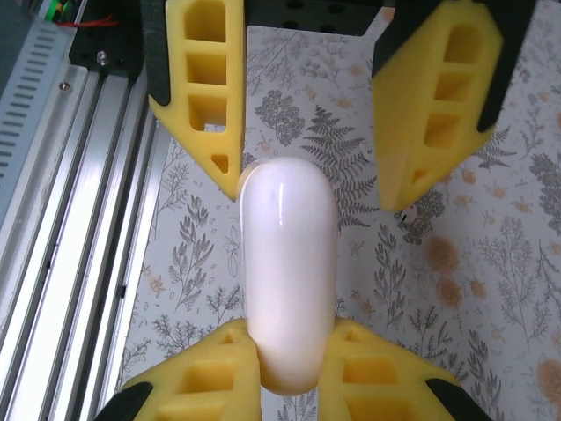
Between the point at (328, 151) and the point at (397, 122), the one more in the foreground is the point at (397, 122).
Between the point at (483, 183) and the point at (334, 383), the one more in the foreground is the point at (334, 383).
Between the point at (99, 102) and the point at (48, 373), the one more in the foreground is the point at (48, 373).
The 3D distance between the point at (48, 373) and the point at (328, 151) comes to 13.2 inches.
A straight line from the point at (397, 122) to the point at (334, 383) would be 3.3 inches long.
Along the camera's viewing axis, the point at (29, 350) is 10.8 inches out.
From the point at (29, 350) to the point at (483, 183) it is 19.8 inches.
